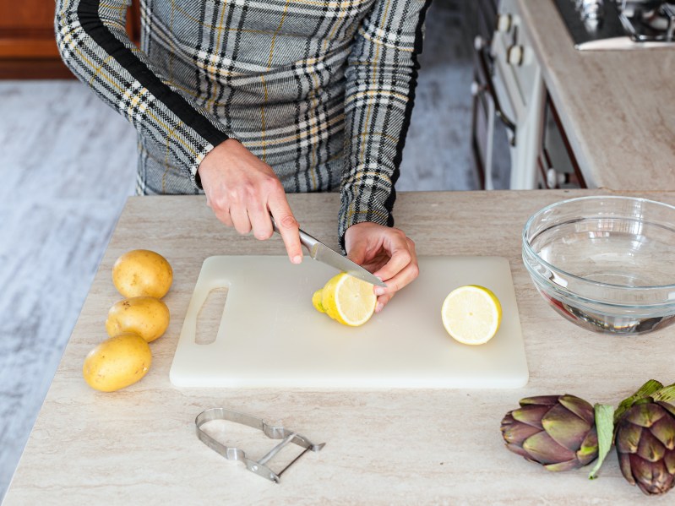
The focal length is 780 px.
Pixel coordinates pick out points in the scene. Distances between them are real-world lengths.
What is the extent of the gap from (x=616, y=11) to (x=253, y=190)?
4.09 feet

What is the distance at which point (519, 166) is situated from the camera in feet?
6.81

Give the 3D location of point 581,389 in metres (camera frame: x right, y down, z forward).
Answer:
(0.28, 0.16, 0.89)

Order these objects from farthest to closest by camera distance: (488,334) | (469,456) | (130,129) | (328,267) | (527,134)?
(130,129), (527,134), (328,267), (488,334), (469,456)

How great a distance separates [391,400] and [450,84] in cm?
338

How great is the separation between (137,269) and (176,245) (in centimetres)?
16

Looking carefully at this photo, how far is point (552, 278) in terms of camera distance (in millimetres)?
998

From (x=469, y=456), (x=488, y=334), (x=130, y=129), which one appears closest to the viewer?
(x=469, y=456)

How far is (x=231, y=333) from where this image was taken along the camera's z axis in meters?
1.00

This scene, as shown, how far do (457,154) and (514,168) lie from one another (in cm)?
127

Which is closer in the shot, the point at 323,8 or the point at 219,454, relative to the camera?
the point at 219,454

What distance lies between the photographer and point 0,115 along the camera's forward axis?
369 cm

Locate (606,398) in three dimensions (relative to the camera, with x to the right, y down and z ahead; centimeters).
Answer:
(30, 16, 88)

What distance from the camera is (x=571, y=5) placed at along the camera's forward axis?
1.88 m

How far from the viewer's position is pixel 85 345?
3.22ft

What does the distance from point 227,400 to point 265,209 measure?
0.80ft

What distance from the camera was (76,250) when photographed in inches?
109

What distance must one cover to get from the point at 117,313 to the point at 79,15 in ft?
1.47

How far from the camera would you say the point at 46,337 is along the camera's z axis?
7.83ft

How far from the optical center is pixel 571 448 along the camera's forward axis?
0.75 m

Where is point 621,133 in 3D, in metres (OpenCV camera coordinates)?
(0.50, -0.21, 1.36)

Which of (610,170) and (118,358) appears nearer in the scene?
(118,358)
